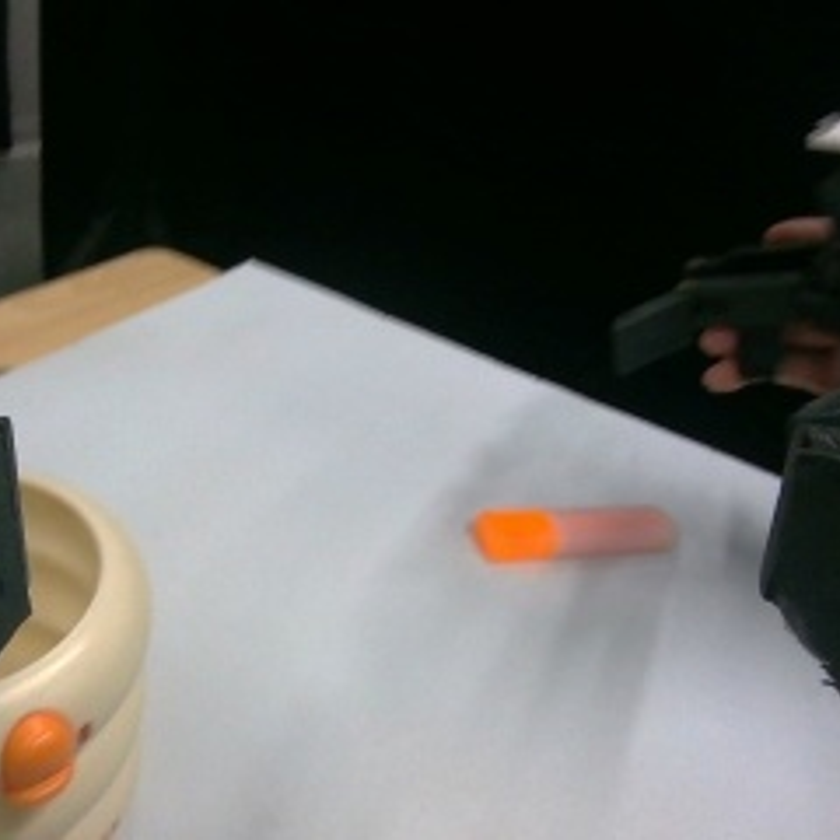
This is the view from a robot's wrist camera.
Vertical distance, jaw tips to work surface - 183 mm
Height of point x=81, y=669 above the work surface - 95 mm
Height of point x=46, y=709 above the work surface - 93 mm
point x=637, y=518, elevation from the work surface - 15 mm
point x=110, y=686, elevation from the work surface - 86 mm
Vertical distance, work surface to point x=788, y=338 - 139 mm
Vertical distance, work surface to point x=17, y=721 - 94 mm
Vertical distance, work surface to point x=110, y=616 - 97 mm
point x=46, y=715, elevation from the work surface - 93 mm
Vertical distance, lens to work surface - 250 mm
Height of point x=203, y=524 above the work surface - 0 mm
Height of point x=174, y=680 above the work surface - 0 mm
